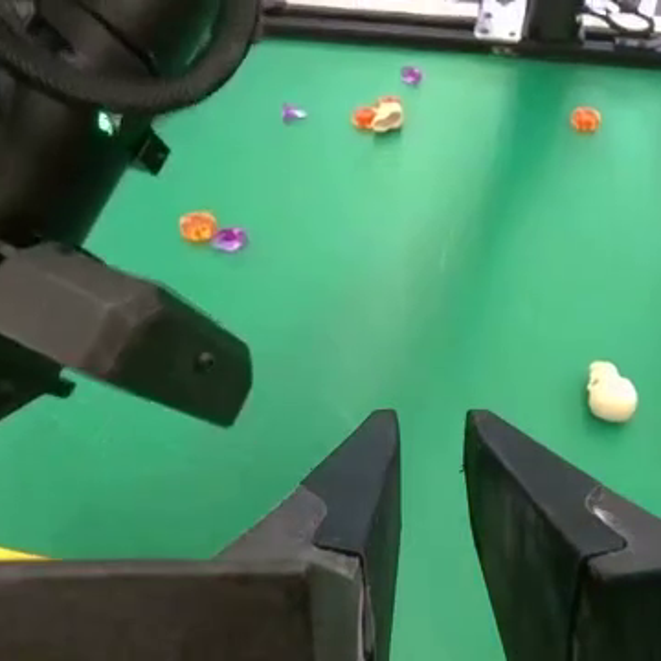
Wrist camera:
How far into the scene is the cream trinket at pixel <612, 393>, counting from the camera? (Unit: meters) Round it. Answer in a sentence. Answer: I'd estimate 0.29 meters.
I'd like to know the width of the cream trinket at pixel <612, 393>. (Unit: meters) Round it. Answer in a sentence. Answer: It's about 0.02 meters across.
